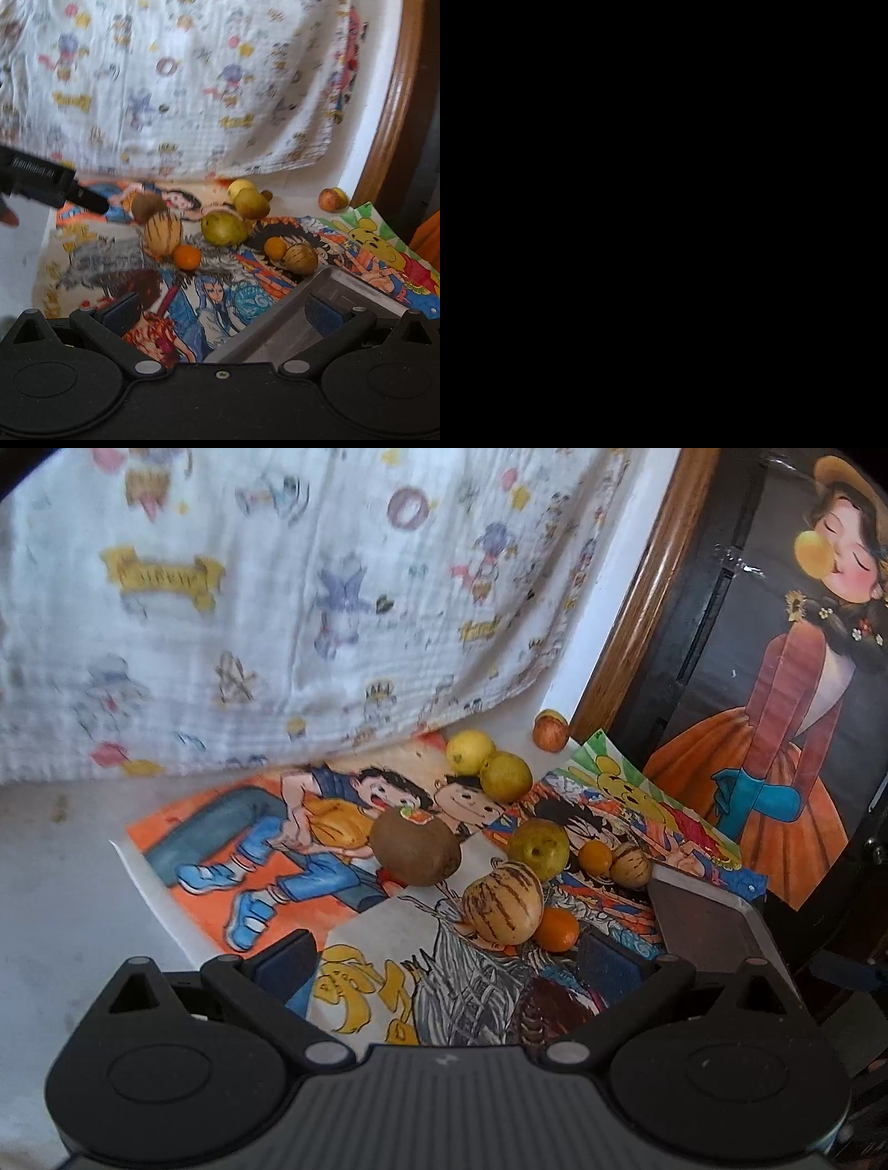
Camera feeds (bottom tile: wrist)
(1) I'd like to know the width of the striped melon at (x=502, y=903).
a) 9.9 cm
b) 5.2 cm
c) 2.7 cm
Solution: b
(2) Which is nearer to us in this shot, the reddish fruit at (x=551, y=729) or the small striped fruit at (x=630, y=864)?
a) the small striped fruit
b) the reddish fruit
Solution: a
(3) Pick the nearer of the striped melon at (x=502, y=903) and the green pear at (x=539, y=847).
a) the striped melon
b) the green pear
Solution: a
